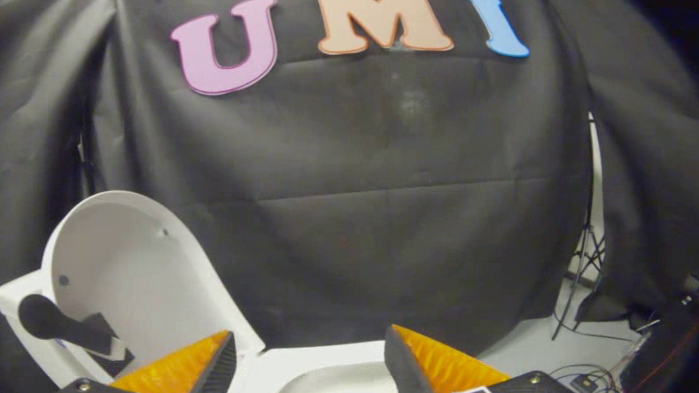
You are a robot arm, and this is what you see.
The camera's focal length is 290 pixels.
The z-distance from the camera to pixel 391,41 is 648 mm.
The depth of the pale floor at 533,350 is 762 mm.
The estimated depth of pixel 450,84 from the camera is 684 mm.
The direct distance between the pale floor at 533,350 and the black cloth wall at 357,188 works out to 943 mm.
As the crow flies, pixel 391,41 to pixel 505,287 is 843 mm.
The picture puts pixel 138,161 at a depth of 649 mm.
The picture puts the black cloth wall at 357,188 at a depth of 708 mm.
